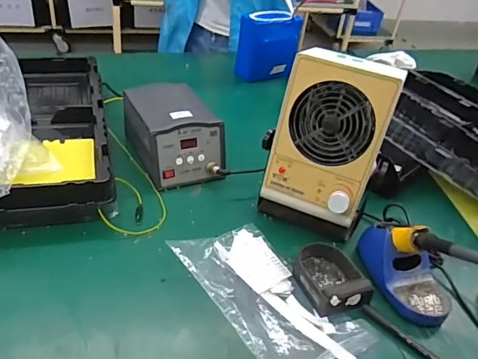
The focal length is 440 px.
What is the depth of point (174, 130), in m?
0.738
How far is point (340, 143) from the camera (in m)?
0.588
